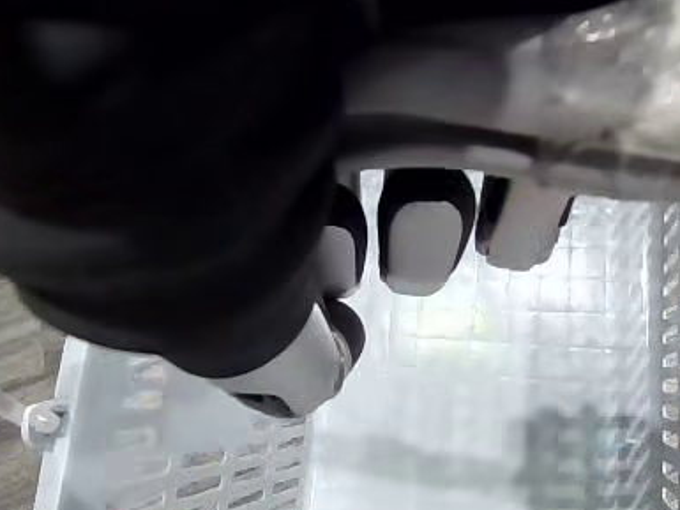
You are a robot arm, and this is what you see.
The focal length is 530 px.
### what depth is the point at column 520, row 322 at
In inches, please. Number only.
12.9

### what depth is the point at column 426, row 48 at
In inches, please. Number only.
2.6

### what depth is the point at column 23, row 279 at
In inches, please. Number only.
2.4

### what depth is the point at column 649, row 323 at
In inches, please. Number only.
12.1

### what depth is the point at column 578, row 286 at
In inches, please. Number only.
12.7

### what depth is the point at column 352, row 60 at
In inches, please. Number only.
2.6

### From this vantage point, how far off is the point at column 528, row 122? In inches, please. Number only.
2.5

